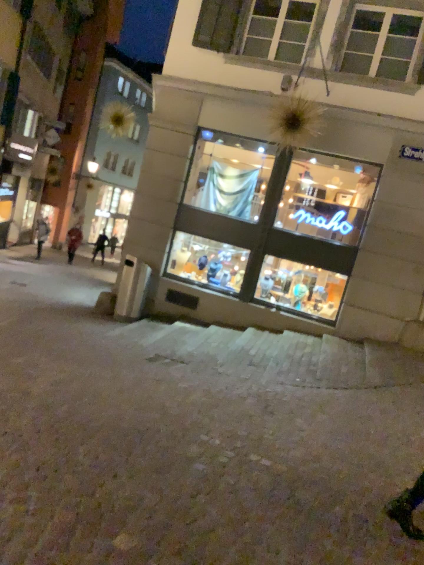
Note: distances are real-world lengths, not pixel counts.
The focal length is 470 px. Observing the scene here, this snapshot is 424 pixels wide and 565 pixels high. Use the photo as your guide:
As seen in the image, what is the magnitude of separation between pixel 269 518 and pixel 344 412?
7.68 ft

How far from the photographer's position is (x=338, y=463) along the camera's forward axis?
11.1 ft

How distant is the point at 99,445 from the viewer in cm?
306

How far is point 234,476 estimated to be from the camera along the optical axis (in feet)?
9.58

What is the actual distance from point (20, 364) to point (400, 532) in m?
3.43

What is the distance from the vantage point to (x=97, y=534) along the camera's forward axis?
214 cm

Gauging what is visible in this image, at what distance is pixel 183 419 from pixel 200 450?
22.7 inches

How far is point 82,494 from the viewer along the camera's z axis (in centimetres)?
243

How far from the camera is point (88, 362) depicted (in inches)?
197

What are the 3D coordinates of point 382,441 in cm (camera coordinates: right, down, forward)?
(143, 139, 398)

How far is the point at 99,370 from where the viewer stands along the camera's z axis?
188 inches

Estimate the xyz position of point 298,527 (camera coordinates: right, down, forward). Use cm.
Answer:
(45, 131, 247)

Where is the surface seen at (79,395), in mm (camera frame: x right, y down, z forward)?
(-1100, 992, 3959)

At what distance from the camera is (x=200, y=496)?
8.55ft

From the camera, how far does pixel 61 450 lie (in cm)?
291
